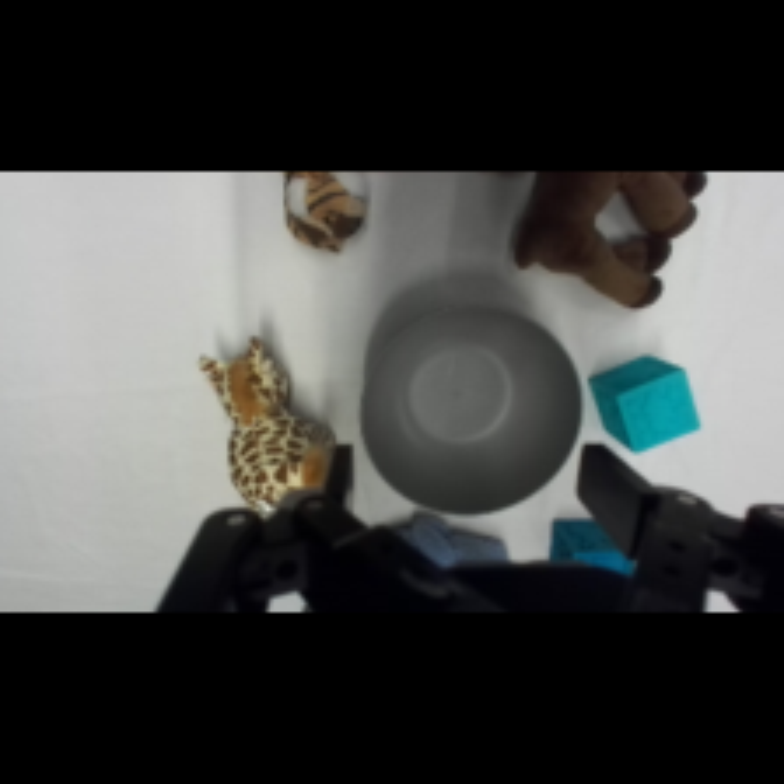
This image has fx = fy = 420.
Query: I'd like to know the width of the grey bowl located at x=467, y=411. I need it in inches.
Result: It's about 7.0in across.
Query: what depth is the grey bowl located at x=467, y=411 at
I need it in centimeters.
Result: About 39.8cm from the camera.
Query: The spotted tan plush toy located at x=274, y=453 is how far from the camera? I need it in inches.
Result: About 13.3in.
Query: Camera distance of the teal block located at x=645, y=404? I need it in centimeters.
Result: Close to 34.7cm.
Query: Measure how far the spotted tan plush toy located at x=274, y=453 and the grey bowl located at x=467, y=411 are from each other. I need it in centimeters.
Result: It comes to 17.7cm.
